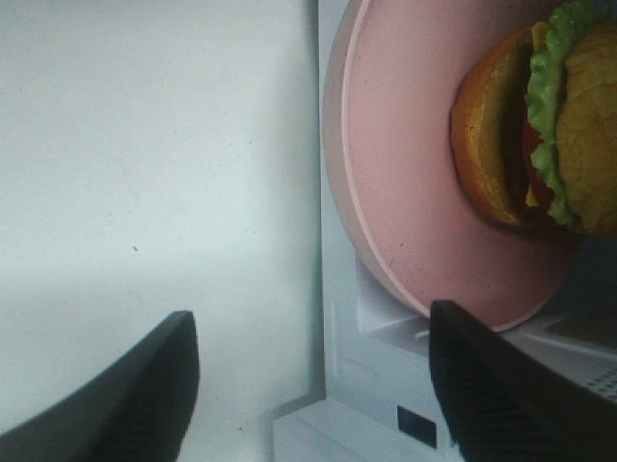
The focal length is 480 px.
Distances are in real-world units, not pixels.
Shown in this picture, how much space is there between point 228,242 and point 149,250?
39 mm

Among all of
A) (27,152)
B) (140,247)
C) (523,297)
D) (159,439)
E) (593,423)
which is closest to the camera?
(593,423)

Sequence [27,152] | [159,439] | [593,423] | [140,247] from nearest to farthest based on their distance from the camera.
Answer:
[593,423] → [159,439] → [27,152] → [140,247]

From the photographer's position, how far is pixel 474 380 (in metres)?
0.094

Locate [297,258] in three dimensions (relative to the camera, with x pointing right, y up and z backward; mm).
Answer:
(-7, -25, -267)

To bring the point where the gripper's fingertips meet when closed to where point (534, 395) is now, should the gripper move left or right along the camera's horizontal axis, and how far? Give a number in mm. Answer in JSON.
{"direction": "right", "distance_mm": 37}

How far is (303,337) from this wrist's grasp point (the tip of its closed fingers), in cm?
15.8

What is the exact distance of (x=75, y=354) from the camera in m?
0.204

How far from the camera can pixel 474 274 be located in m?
0.264

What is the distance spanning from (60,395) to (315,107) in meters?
0.215

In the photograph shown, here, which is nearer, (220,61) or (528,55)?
(220,61)

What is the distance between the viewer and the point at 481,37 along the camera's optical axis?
27.2 centimetres

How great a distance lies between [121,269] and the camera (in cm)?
21.3

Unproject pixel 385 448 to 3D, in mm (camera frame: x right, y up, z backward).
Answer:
(33, -101, -210)

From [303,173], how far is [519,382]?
191mm

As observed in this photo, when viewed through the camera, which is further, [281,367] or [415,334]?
[281,367]

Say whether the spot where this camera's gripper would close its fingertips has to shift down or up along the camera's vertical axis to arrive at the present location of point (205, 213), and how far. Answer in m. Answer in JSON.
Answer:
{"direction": "up", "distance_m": 0.031}

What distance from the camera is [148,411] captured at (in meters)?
0.093

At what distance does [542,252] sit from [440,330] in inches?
8.36

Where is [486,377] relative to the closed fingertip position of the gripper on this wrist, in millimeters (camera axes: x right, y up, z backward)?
(32, 1, 31)

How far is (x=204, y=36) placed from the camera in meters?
0.226

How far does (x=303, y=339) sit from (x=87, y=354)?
0.113 metres

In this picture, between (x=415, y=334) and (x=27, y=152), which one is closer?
(x=27, y=152)

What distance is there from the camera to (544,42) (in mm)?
242

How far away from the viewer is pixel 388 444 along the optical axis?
21.2 centimetres

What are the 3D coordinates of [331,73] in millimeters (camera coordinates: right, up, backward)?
(8, 53, -184)
